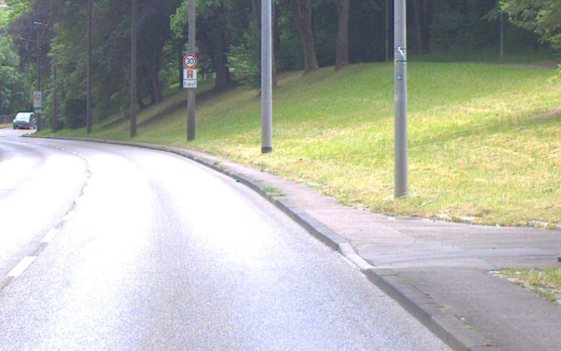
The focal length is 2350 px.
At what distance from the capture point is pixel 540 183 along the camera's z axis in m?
36.2

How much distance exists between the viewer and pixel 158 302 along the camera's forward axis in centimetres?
1931

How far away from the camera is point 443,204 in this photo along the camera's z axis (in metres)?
34.0

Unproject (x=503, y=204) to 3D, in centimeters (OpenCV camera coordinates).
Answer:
(306, 39, 3237)

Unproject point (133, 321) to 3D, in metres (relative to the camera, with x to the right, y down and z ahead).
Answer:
(-1.10, 1.08, 17.61)

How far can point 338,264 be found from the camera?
2369 centimetres

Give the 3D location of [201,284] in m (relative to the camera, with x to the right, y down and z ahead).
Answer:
(-0.71, 0.97, 20.99)

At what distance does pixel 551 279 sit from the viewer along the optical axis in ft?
65.6

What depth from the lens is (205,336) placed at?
53.7 feet

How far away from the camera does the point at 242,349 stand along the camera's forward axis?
50.7ft

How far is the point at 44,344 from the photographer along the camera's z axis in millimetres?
15959

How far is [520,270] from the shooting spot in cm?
2143
